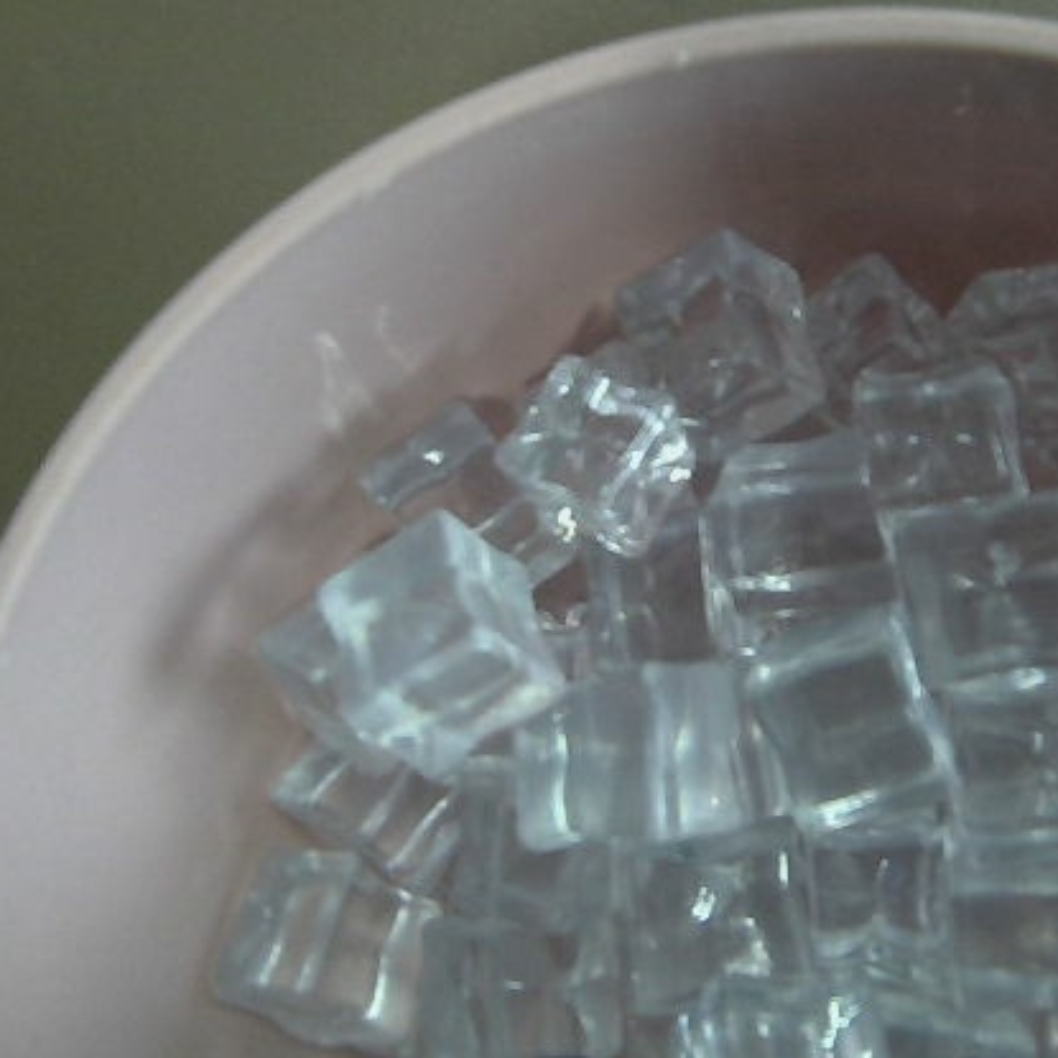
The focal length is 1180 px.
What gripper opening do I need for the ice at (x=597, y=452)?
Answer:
approx. 2.3cm
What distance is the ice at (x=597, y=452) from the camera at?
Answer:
approx. 15.6cm
